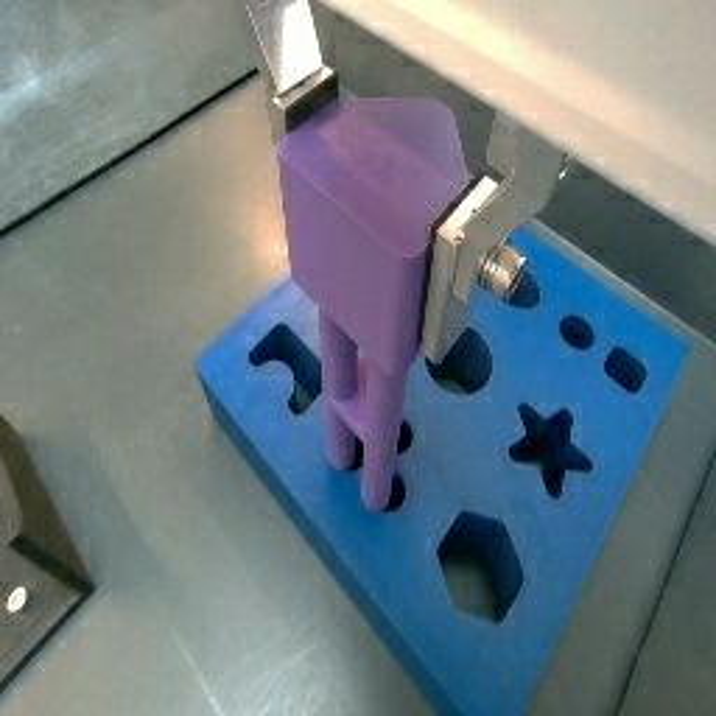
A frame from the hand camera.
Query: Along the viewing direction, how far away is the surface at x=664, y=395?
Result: 26.4 centimeters
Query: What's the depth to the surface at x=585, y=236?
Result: 37.8 centimeters
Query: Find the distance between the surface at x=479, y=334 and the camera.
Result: 28.6 centimeters
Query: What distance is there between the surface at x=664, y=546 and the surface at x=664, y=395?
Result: 7.2 centimeters
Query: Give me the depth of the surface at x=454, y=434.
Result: 25.3 centimeters
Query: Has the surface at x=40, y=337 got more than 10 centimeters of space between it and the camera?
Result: yes
